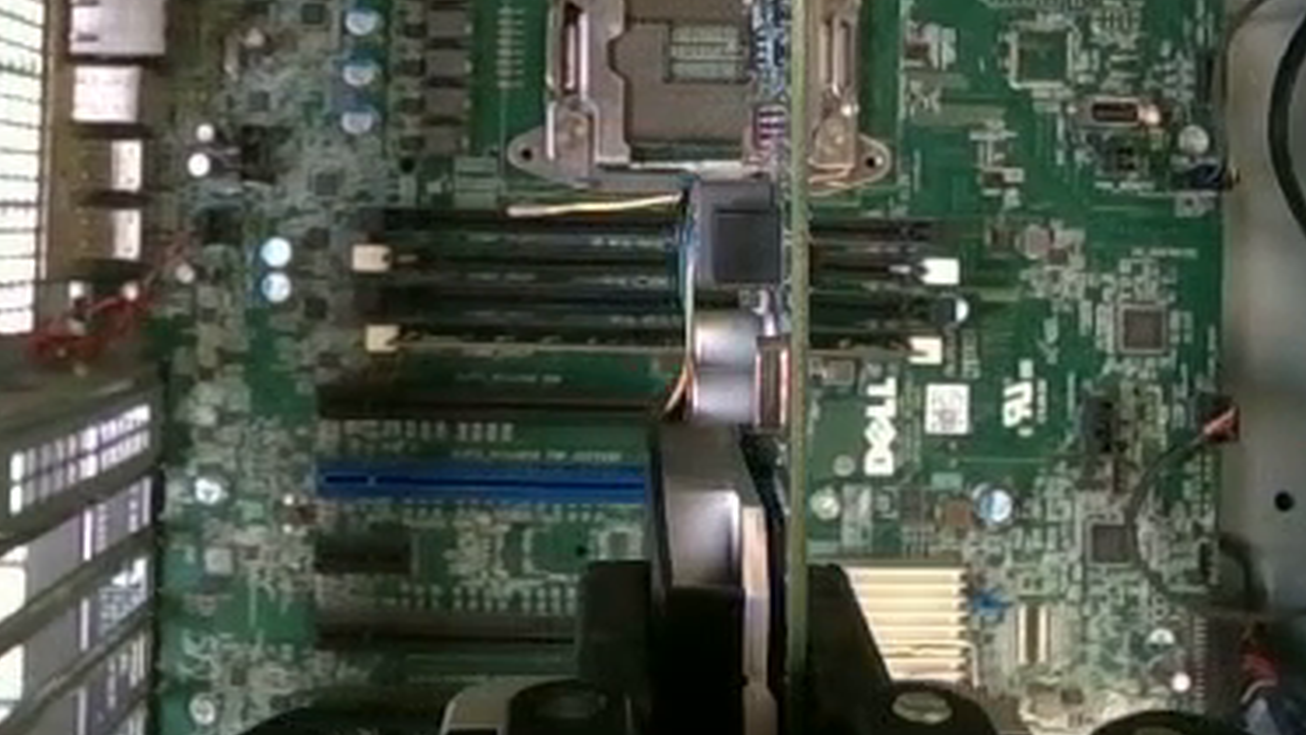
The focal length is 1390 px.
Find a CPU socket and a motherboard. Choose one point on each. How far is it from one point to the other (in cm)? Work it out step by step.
CPU socket: pixel (667, 61), depth ≈ 37.1 cm
Motherboard: pixel (442, 82), depth ≈ 36.9 cm
Difference in the image plane ≈ 6.0 cm
Depth difference = 37.1 − 36.9 = 0.2 cm
Distance = √(difference in the image plane² + depth difference²) = √(6.0² + 0.2²) = 6.0 cm
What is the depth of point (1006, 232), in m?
0.37
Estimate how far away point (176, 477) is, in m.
0.37
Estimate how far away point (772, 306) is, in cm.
16.2
